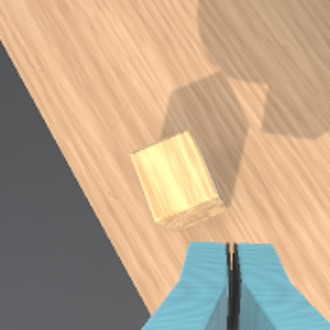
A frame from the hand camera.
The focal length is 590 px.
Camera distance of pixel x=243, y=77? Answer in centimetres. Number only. 24.0
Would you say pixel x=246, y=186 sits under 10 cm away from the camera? No
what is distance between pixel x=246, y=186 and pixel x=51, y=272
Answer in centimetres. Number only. 103.1
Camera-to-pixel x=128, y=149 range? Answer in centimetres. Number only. 24.4
